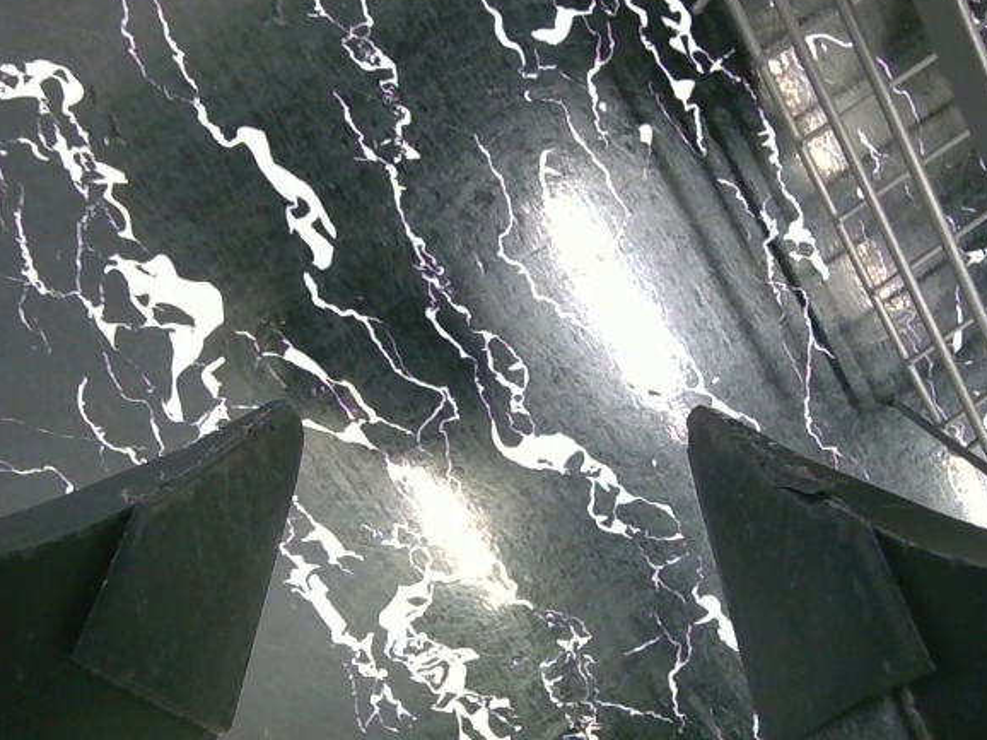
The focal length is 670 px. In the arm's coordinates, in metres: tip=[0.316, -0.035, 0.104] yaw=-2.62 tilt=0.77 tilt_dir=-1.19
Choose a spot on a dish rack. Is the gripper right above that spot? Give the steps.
Dish rack: at (881, 9)
Where the gripper would land: (464, 361)
Error right in the picture ≈ 0.154 m
Error up in the picture ≈ 0.131 m
Picture right, in the arm's axes = (cos(yaw), sin(yaw)) = (cos(-2.62), sin(-2.62)) = (-0.867, -0.498)
Picture up, in the arm's axes = (-sin(yaw), cos(yaw)) = (0.498, -0.867)
Move = error right · picture right + error up · picture up = 0.154 · (-0.867, -0.498) + 0.131 · (0.498, -0.867) = (-0.068, -0.190) m
Target = tip + move = (0.316, -0.035) + (-0.068, -0.190) = (0.248, -0.225) m
Length of the move = √((-0.068)² + (-0.190)²) = 0.202 m
Lined up (within 0.02 m)? 0.202 ≥ 0.02, so no
